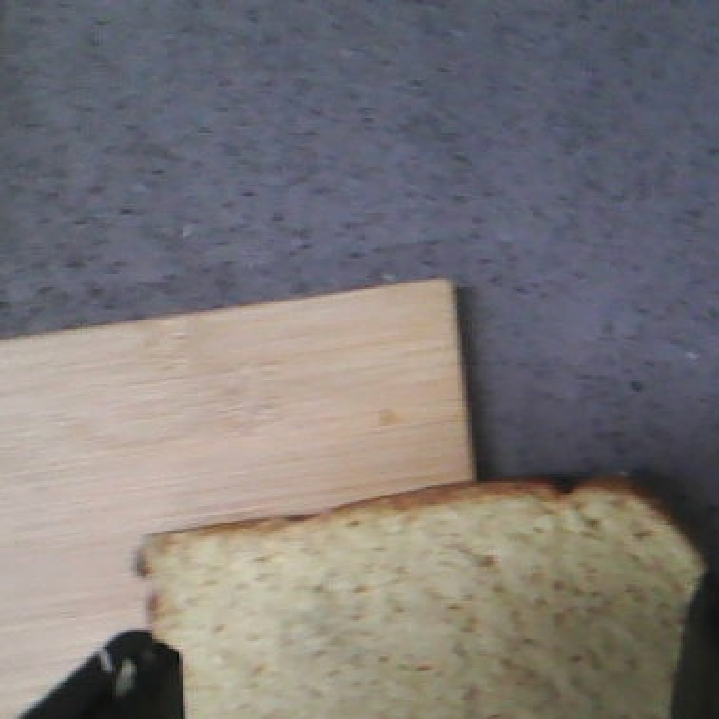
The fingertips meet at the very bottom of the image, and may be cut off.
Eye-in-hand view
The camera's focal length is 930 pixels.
What's the distance from the claw tips to the bread at [421, 695] in cm? Answer: 13 cm
